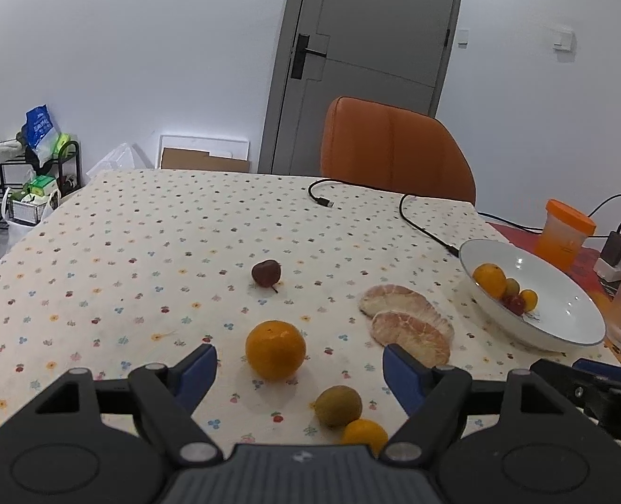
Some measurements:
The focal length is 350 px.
camera range to the spot at pixel (5, 264) (inches): 9.5
the spot at pixel (516, 365) camera range (inches): 10.4
closer one (the spot at pixel (419, 204), the spot at pixel (263, 12)): spot at pixel (419, 204)
distance camera to the spot at pixel (340, 387) (inches): 7.6
farther of the spot at pixel (499, 79) and the spot at pixel (78, 292): spot at pixel (499, 79)
